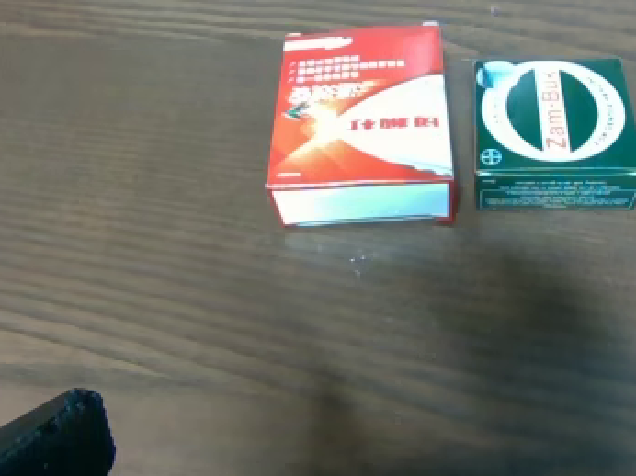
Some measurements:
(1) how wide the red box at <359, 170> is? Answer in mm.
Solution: 70 mm
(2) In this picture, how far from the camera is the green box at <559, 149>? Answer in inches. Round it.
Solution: 9 in
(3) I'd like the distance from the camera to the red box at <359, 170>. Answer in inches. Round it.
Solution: 9 in
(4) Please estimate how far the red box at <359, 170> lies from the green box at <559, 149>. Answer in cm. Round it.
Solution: 8 cm
